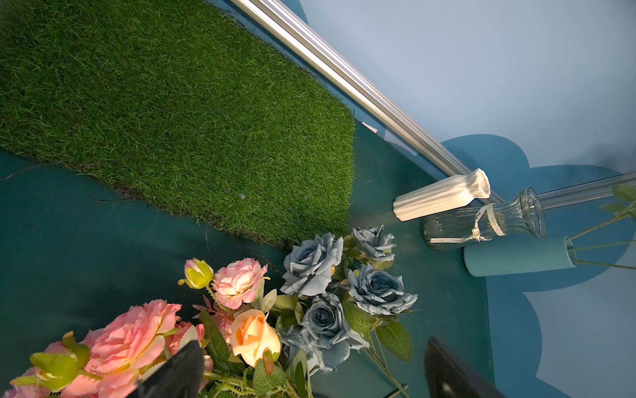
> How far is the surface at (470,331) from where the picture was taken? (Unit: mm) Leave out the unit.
609
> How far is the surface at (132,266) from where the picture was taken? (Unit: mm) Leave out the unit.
251
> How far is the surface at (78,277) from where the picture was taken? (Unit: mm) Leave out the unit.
227
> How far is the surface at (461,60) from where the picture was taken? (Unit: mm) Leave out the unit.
392
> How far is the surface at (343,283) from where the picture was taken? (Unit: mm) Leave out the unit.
304
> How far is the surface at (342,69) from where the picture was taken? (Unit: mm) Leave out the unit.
394
